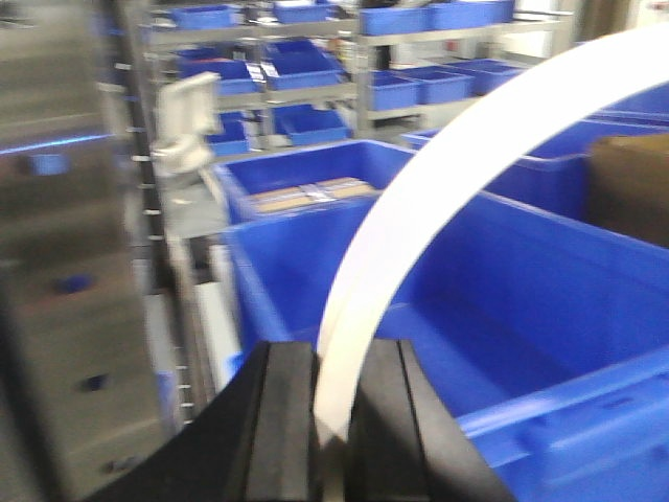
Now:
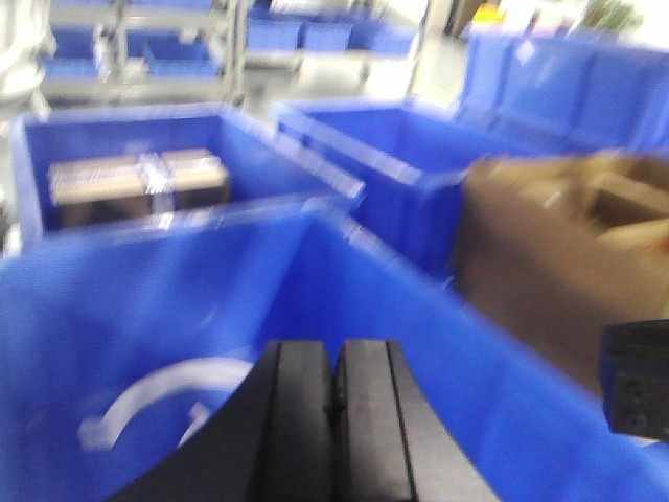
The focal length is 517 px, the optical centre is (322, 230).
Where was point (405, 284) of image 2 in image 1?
[532, 216]
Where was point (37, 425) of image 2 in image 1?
hidden
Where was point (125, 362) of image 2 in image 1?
[318, 306]
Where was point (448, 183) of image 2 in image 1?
[571, 160]
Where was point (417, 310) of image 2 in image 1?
[545, 232]
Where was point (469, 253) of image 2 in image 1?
[601, 220]
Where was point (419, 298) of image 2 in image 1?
[545, 222]
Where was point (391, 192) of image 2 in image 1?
[519, 177]
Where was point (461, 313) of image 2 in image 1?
[580, 222]
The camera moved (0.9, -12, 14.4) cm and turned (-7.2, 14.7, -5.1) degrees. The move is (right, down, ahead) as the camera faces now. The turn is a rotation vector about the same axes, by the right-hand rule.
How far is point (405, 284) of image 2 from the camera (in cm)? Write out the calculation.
In image 1: (532, 216)
Lens distortion: small
With the camera's turn undone = (532, 216) rotated by (7.2, -14.7, 5.1) degrees = (394, 165)
Disparity in y = 165 - 284 = -119 px
Pixels from centre = 165 - 230 = -65 px
Depth = (focal length × move down - pixels from centre × move ahead) / disparity = (517 × (-12) - (-65) × 14.4) / (-119) = (-6204 - (-936)) / (-119) = -5268 / (-119) = 44.3 cm
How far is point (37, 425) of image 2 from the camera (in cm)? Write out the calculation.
In image 1: hidden, so can't triangulate
Estimated depth ≈ 46.2 cm
